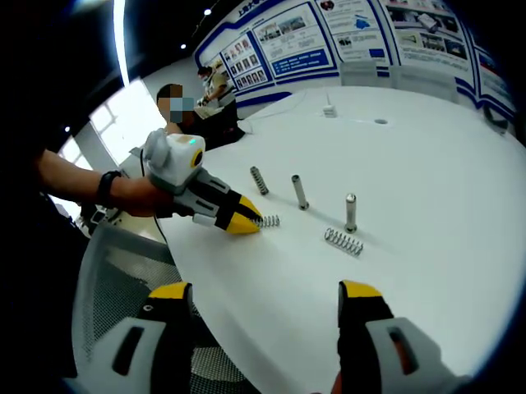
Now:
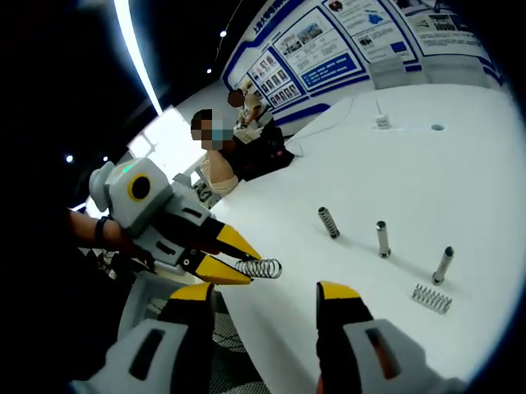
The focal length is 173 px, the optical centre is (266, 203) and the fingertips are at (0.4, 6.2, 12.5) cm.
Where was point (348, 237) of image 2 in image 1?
[275, 194]
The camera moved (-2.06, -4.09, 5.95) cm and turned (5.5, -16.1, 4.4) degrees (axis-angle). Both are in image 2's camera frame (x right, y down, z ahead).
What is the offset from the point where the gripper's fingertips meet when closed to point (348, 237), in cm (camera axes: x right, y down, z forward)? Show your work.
Match in image 1: (275, 194)
Lens distortion: too large to triangulate
Depth ~ 23.1 cm
Right of the camera ~ 12.2 cm
Down from the camera ~ 5.1 cm
Offset = (right, down, depth) - fingertips = (12.2, 5.1, 23.1) - (0.4, 6.2, 12.5) = (11.8, -1.1, 10.6) cm
Between the fingers? no
